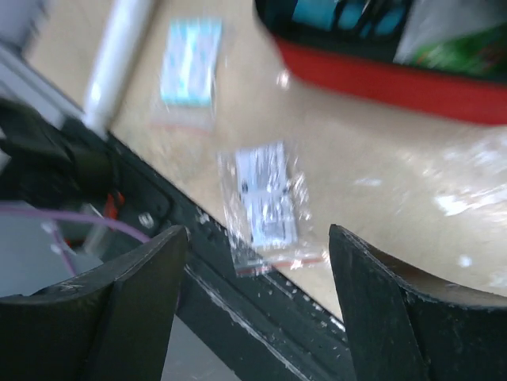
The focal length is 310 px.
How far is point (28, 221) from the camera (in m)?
0.429
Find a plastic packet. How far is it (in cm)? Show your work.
Pixel: (264, 190)
Opposite edges: (258, 147), (282, 268)
Size in pixels = sqrt((282 - 258)**2 + (268 - 147)**2) = 123 px
True size ~ 12.5 cm
Distance from the camera = focal length * true size / size in pixels = 310 * 12.5 / 123 = 31.5 cm
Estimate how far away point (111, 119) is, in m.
0.379
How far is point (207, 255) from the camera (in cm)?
33.5
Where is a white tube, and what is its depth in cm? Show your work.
Pixel: (129, 17)
Opposite edges: (96, 57), (129, 69)
Size in pixels = sqrt((129 - 96)**2 + (69 - 57)**2) = 35 px
True size ~ 4.2 cm
Distance from the camera = focal length * true size / size in pixels = 310 * 4.2 / 35 = 37.2 cm
